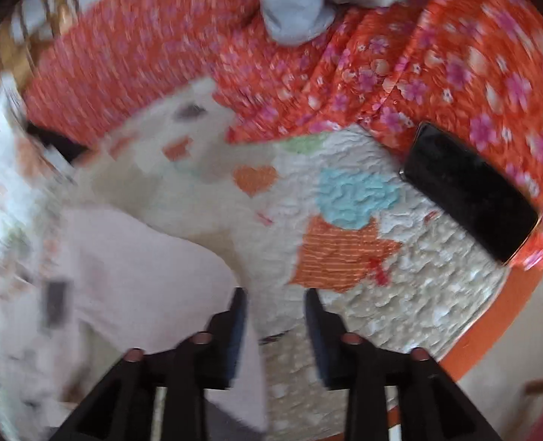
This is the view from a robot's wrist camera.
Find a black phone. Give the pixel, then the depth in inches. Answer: x=469, y=190, 6.7 inches
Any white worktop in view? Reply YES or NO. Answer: NO.
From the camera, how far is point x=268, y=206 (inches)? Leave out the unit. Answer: 10.3
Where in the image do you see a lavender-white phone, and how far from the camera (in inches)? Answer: Not in this picture.
